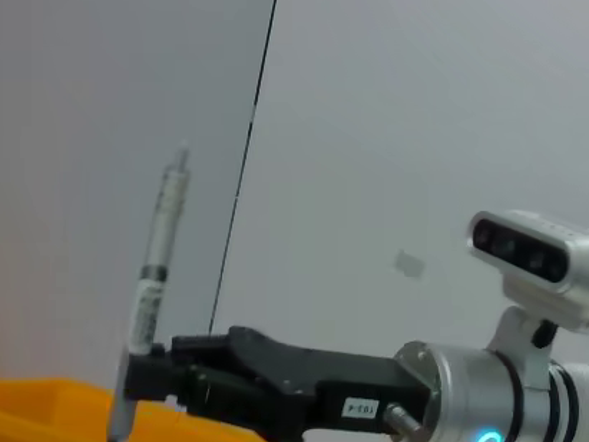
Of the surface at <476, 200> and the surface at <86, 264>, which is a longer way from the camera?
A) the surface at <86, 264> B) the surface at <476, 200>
B
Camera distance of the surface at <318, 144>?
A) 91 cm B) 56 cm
A
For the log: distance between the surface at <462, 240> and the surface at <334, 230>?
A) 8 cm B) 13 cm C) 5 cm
B
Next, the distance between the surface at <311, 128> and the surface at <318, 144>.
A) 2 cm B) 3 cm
A
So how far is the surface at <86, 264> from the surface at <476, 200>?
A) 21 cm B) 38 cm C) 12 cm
B
